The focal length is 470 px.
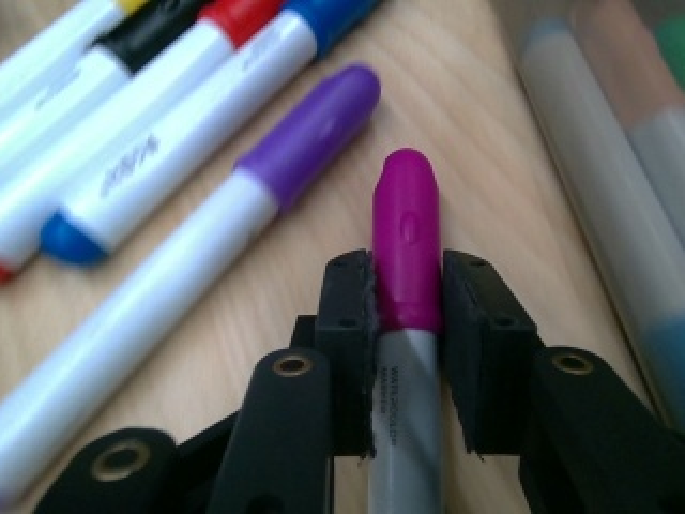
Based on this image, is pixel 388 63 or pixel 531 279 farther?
pixel 388 63

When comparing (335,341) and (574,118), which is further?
(574,118)

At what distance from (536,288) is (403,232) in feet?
0.141

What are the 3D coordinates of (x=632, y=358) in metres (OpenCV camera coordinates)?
(0.069, 0.024, 0.106)

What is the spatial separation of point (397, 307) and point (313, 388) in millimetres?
30

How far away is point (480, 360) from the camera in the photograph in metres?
0.072

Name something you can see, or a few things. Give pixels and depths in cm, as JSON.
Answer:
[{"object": "red marker", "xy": [75, 138], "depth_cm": 12.0}, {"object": "blue marker", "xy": [195, 106], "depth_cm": 12.1}, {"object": "magenta marker", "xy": [407, 243], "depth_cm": 9.4}, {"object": "black marker", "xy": [33, 73], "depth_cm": 12.9}, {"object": "purple marker", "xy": [180, 230], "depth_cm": 10.9}]

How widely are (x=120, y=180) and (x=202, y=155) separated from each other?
0.020 metres

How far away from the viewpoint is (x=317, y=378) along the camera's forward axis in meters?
0.067

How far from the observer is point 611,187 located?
0.349 feet

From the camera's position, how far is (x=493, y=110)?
0.136m

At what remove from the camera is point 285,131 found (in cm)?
11.7

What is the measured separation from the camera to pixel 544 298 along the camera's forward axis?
113 mm

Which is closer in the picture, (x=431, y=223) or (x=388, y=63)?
(x=431, y=223)

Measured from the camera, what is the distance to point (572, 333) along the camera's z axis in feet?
0.358

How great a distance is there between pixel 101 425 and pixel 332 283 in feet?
0.212

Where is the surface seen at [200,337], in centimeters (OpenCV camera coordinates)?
(-3.4, 1.9, 11.2)

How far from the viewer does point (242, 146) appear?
0.134 m
